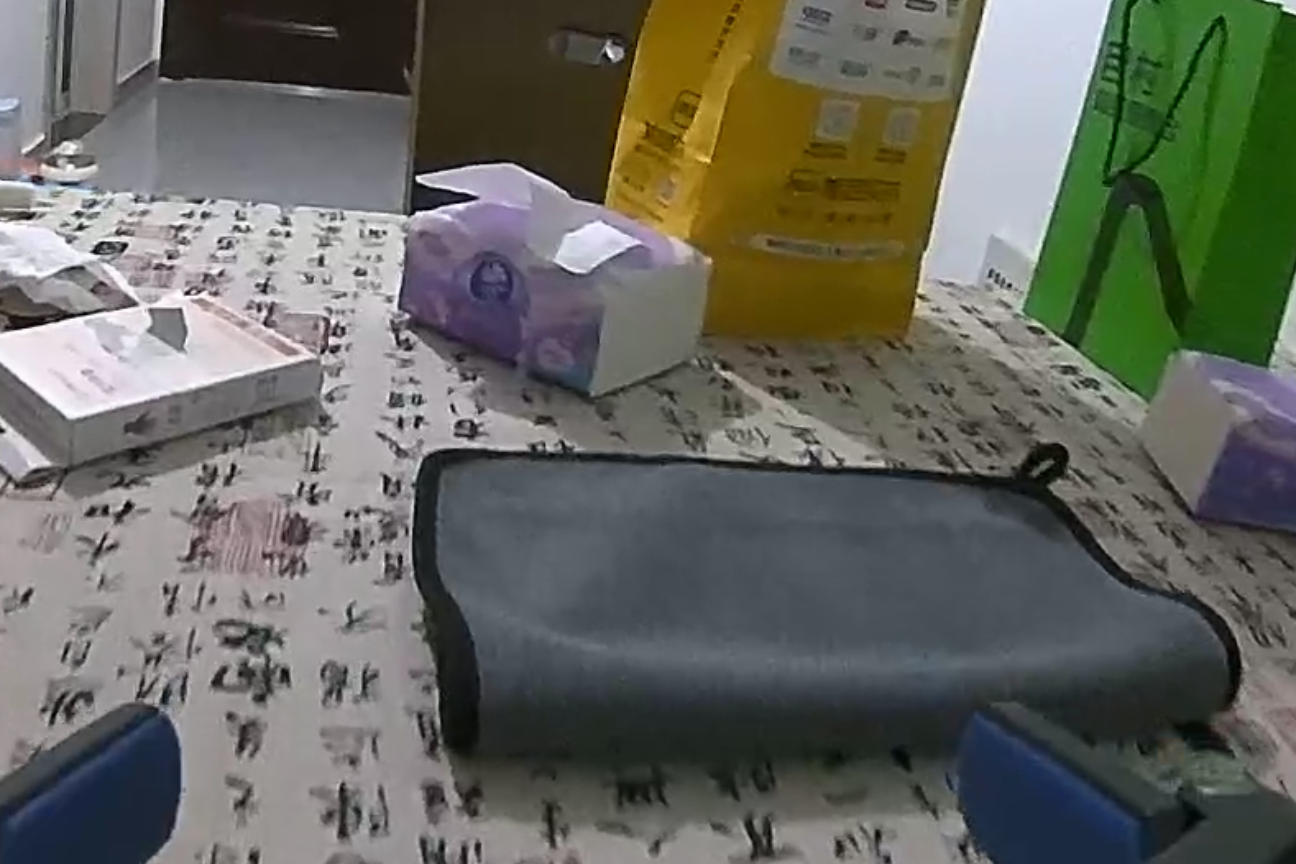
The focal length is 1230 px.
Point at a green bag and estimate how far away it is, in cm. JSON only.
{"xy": [1181, 183], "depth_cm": 70.1}
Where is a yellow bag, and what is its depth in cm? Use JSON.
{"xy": [812, 109], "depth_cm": 62.5}
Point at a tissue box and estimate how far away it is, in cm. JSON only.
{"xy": [557, 298], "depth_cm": 57.8}
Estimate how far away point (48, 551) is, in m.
0.402
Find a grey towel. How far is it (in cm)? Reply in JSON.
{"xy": [795, 593], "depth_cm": 42.5}
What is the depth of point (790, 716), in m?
0.361
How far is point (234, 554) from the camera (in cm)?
42.0
